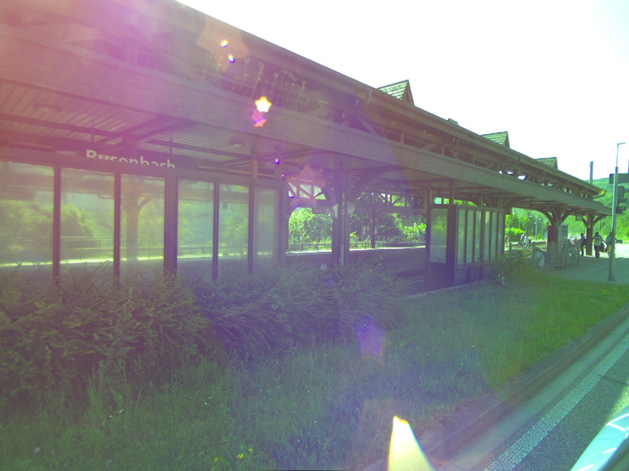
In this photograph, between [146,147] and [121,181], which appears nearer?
[121,181]

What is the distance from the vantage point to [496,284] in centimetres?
1031

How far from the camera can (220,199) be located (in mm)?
5372

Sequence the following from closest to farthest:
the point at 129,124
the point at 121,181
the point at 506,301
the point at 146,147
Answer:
the point at 121,181 < the point at 129,124 < the point at 146,147 < the point at 506,301

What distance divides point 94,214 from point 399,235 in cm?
3500

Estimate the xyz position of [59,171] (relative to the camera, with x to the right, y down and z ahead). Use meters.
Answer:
(-2.63, -0.64, 3.98)

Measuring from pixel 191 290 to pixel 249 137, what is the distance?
7.52 metres

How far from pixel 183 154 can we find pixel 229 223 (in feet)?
9.06

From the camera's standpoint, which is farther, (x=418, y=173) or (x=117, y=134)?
(x=418, y=173)

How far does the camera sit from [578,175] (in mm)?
22633

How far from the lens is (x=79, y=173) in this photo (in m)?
4.12

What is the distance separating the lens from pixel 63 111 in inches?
178

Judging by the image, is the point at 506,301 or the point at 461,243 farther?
the point at 461,243

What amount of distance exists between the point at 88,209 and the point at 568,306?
812cm

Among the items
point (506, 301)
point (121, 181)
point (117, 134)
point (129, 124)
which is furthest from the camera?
point (506, 301)

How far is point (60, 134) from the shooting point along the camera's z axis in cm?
581

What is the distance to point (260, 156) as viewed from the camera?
734 centimetres

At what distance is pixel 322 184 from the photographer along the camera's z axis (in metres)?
8.90

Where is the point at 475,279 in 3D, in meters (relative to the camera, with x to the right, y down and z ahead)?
(4.72, 1.24, 11.57)

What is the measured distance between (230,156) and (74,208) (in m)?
3.74

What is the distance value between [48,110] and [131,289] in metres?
2.15

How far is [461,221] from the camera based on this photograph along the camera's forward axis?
10.9 m

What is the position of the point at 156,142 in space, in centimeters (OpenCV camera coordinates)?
(-261, -148, 636)
